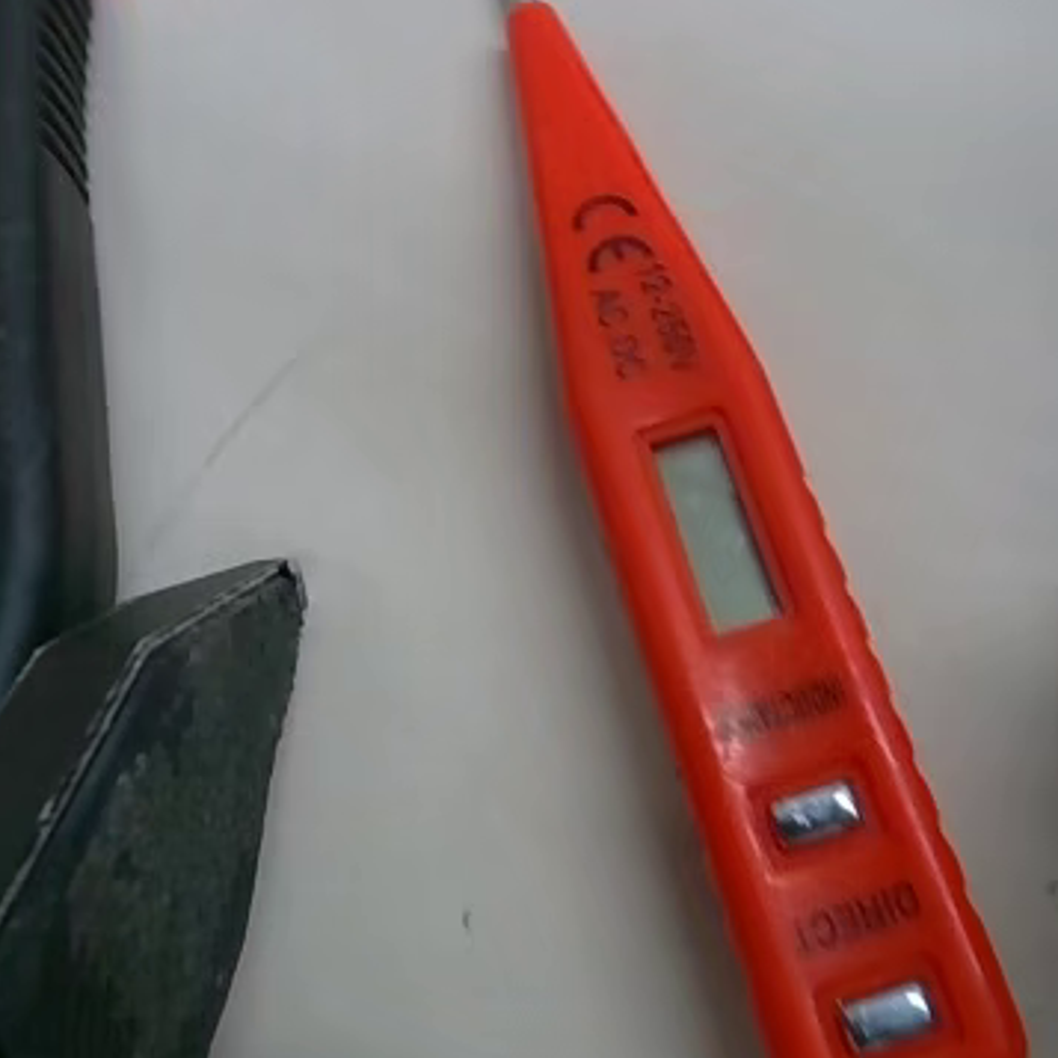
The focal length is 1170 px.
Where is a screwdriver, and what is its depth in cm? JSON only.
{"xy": [869, 964], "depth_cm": 8.5}
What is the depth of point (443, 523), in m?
0.107
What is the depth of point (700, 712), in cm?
9.2
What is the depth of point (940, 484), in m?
0.108
